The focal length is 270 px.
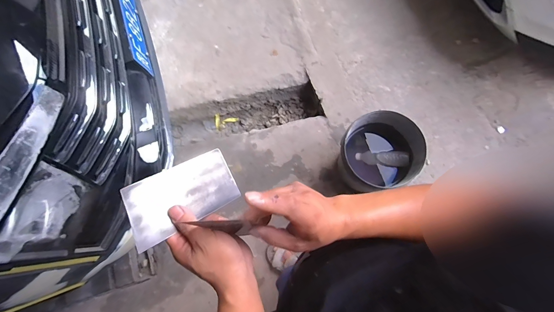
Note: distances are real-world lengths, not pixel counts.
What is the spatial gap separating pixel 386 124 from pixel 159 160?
923 millimetres

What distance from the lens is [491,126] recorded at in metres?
1.533

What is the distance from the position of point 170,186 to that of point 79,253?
74.1 cm

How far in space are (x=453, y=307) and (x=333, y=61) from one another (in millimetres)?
1465

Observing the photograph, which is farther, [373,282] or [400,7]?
[400,7]

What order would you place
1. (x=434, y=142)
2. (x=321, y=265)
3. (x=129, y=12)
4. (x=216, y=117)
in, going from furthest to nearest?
(x=216, y=117) > (x=434, y=142) > (x=129, y=12) > (x=321, y=265)

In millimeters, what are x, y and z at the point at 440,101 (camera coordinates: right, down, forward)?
(904, -302, 1490)

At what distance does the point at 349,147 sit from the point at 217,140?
718 mm

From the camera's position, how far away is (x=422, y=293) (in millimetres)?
242

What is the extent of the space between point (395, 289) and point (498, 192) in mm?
1519

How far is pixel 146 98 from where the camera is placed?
1042mm

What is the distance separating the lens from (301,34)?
1.545 meters

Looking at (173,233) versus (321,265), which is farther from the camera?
(321,265)

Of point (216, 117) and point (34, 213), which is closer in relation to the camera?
point (34, 213)

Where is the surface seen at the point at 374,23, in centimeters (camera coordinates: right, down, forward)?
(58.2, -79.3, 161.4)

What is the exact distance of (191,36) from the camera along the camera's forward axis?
5.391 ft

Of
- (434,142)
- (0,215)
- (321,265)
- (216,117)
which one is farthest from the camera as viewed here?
(216,117)

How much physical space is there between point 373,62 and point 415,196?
4.427ft

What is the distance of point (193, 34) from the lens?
1643mm

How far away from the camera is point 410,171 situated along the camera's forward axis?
1046 mm

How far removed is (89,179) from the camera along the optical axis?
29.90 inches

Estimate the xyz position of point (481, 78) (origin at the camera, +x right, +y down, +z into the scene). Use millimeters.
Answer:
(1189, -451, 1569)

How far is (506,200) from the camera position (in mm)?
1419
